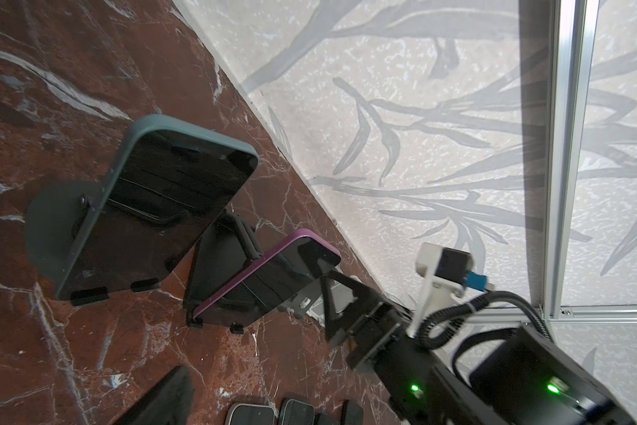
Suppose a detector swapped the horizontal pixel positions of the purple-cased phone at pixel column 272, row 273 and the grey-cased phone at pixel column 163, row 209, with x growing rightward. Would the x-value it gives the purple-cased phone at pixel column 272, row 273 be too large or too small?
too small
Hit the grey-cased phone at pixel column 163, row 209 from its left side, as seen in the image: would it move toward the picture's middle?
yes
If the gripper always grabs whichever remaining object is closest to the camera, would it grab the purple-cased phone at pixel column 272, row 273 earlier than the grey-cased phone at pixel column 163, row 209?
no
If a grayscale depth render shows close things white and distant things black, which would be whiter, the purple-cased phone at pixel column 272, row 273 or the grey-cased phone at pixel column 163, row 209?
the grey-cased phone
